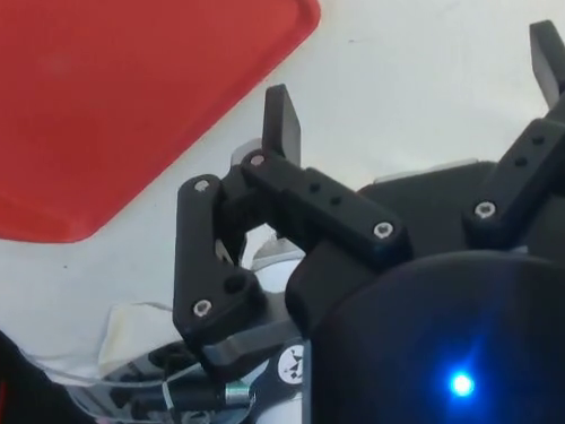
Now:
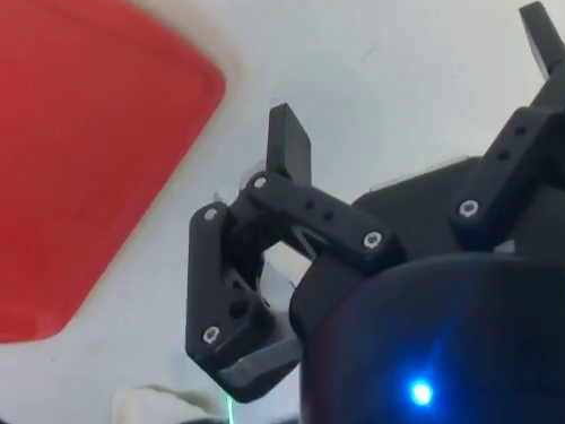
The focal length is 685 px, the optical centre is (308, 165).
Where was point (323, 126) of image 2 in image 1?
[387, 72]
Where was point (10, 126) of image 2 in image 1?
[108, 28]
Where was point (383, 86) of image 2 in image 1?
[449, 43]
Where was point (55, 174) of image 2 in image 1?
[134, 82]
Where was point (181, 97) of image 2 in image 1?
[273, 25]
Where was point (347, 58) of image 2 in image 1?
[427, 12]
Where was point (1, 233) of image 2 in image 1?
[62, 133]
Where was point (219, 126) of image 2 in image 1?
[297, 58]
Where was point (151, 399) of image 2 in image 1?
[149, 316]
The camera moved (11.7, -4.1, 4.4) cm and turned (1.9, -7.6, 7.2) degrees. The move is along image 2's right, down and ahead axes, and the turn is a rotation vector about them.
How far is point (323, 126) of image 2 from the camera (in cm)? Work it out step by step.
Match in image 1: (387, 72)
Lens distortion: small
With the camera's turn undone = (387, 72) rotated by (-1.9, 7.6, -7.2) degrees = (469, 78)
Disparity in x = 469 - 323 = 146 px
Pixels from centre = 469 - 308 = 161 px
Depth = (focal length × move right - pixels from centre × move ahead) / disparity = (685 × 11.7 - 161 × 4.4) / 146 = (8014.5 - 708.4) / 146 = 7306.1 / 146 = 50.0 cm
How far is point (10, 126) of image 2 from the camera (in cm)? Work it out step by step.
Match in image 1: (108, 28)
Lens distortion: small
With the camera's turn undone = (108, 28) rotated by (-1.9, 7.6, -7.2) degrees = (191, 75)
Disparity in x = 191 - 10 = 181 px
Pixels from centre = 191 - 308 = -117 px
Depth = (focal length × move right - pixels from centre × move ahead) / disparity = (685 × 11.7 - (-117) × 4.4) / 181 = (8014.5 - (-514.8)) / 181 = 8529.3 / 181 = 47.1 cm
